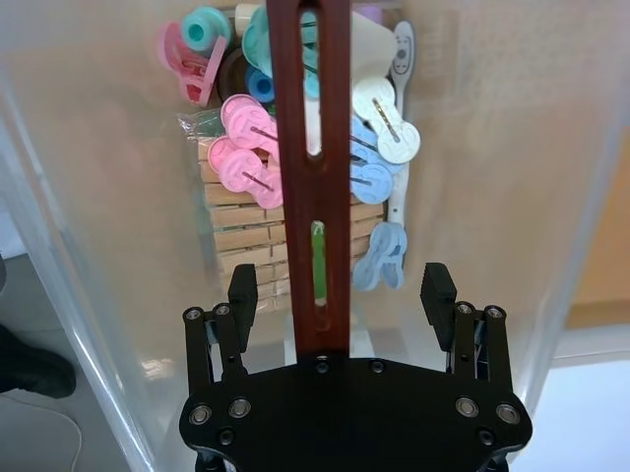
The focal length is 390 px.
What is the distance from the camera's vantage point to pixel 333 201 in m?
0.100

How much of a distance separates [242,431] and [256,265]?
164 millimetres

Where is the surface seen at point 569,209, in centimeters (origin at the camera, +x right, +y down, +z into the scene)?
(20.1, -2.1, 30.1)

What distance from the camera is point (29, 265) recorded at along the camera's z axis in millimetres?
869

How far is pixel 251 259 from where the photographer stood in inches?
10.29

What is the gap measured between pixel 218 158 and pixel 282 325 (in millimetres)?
173

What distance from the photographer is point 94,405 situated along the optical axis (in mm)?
1050

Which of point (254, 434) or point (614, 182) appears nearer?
point (254, 434)

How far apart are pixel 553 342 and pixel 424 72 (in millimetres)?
284

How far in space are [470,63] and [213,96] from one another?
164mm

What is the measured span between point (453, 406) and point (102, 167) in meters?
0.258

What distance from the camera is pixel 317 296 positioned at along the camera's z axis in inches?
5.07

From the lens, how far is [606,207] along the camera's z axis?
0.988 ft

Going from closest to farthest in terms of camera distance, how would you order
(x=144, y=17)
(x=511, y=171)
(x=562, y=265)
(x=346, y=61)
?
(x=346, y=61), (x=144, y=17), (x=511, y=171), (x=562, y=265)

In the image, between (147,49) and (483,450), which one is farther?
(147,49)

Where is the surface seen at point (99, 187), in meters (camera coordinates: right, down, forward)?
(-0.150, -0.034, 0.270)

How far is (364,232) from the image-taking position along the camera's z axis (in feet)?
0.921

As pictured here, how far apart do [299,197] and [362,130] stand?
141 millimetres

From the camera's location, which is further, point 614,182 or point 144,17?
point 614,182

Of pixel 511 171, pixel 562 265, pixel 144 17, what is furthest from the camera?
pixel 562 265

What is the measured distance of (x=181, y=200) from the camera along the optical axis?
27.8 centimetres

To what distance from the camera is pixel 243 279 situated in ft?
0.546

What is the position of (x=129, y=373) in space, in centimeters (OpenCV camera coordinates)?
(-16.7, 12.5, 34.9)
